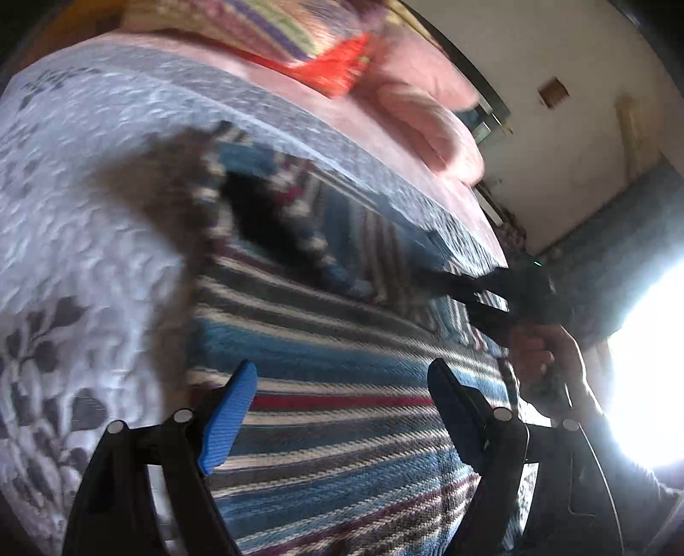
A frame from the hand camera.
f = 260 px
true distance the spot at pixel (x=518, y=437) to the spot at pixel (x=307, y=474):
139 mm
true distance the spot at pixel (x=529, y=116) to the spot at pixel (x=549, y=364):
2116 mm
the spot at pixel (x=518, y=437) distance to camera:
60 mm
closer to camera (the spot at pixel (x=485, y=411) vs the spot at pixel (x=404, y=504)):
The spot at pixel (x=485, y=411)
